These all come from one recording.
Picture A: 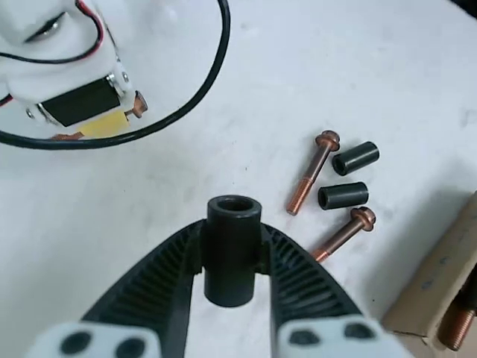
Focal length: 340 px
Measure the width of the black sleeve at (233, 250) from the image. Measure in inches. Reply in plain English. 0.9 inches wide.
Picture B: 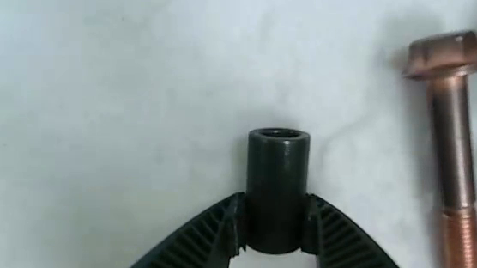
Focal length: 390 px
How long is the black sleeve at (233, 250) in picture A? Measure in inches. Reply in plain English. I make the black sleeve at (233, 250) in picture A about 1.7 inches.
